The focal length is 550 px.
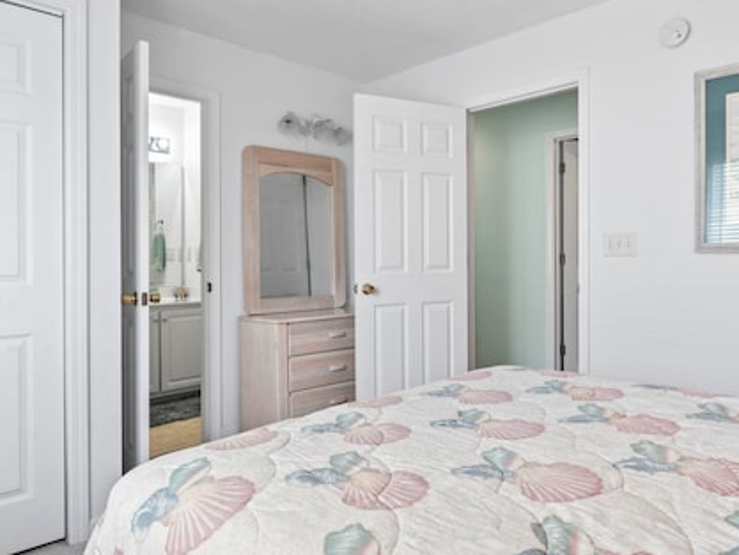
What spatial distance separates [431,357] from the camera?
3.50 meters

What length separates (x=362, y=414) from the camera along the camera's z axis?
155 cm

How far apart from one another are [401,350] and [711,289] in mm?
1699

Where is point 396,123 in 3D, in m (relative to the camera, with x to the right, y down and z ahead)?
(0.17, -0.95, 3.37)

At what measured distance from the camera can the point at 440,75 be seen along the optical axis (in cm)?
368

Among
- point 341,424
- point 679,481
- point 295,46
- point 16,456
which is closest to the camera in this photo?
point 679,481

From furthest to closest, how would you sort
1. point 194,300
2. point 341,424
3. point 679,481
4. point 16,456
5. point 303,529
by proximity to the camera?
point 194,300
point 16,456
point 341,424
point 679,481
point 303,529

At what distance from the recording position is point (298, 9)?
295 centimetres

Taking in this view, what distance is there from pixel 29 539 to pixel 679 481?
2.24 meters

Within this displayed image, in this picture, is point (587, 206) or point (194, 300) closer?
point (587, 206)

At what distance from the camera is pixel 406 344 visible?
3.41 meters

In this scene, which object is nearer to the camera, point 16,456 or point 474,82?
point 16,456

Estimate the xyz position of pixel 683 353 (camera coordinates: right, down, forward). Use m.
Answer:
(1.51, 0.36, 2.59)

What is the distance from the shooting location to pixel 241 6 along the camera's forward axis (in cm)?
291

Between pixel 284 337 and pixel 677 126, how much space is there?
91.7 inches

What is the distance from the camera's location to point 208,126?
11.0 feet

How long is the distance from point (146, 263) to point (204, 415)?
1360 mm

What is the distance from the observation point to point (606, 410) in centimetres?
154

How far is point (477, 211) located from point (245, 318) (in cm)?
217

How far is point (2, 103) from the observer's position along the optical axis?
204 cm

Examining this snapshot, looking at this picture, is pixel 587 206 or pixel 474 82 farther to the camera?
pixel 474 82

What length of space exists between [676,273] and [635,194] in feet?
1.46

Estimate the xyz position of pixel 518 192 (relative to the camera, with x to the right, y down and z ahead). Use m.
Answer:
(1.24, -0.71, 4.52)
